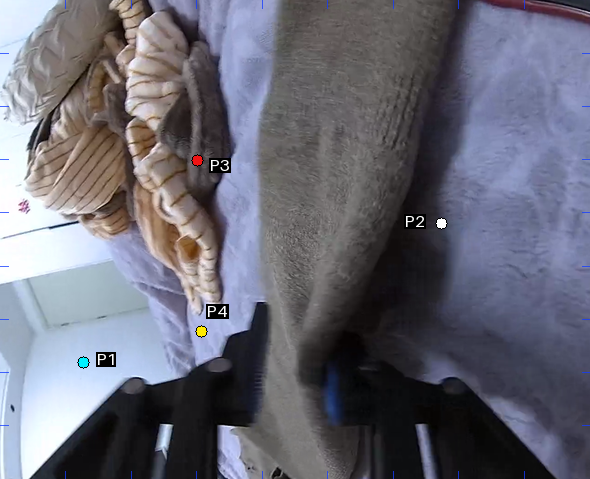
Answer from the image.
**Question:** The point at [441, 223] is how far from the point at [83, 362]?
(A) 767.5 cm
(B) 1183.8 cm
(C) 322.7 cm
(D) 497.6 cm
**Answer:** C

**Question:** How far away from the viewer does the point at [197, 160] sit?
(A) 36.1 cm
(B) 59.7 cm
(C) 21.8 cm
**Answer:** C

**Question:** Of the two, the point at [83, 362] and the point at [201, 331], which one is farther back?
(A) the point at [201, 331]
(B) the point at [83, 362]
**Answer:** B

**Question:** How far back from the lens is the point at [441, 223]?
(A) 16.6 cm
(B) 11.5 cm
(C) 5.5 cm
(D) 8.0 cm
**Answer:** D

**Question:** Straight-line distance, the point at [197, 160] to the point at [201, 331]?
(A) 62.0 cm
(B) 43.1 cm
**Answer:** B

